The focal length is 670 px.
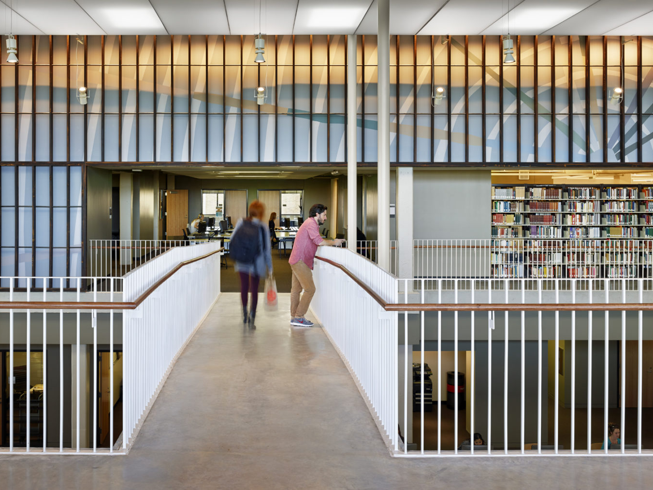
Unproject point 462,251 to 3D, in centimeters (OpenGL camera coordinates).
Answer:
(283, -14, -1411)

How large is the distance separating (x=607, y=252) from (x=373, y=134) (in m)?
5.45

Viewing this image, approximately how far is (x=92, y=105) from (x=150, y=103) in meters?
1.12

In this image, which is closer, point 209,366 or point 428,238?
point 209,366

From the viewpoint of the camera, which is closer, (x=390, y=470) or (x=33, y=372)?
(x=390, y=470)

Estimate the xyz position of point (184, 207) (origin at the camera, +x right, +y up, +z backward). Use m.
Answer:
(-5.08, 1.35, -23.95)

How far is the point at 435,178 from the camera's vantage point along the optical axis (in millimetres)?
14275

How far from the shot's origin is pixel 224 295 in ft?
34.9

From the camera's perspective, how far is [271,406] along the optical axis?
4474 mm

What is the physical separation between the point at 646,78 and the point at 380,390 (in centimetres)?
1178

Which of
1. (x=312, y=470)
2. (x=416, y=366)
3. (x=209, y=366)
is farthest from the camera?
(x=416, y=366)

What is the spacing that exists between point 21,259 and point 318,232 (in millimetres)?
8294

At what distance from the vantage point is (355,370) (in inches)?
210

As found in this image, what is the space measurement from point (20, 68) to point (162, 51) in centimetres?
277

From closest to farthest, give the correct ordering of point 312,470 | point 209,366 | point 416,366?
point 312,470, point 209,366, point 416,366

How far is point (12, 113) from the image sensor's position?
508 inches

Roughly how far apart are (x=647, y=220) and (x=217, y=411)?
12.3m

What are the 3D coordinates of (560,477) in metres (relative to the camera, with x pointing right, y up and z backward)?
(1.10, -1.09, -3.21)

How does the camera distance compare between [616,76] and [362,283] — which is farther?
[616,76]

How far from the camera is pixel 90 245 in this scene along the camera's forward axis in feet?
44.4

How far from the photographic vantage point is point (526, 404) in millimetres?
11627

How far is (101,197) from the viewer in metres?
14.6

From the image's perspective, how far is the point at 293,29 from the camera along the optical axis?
41.4 feet
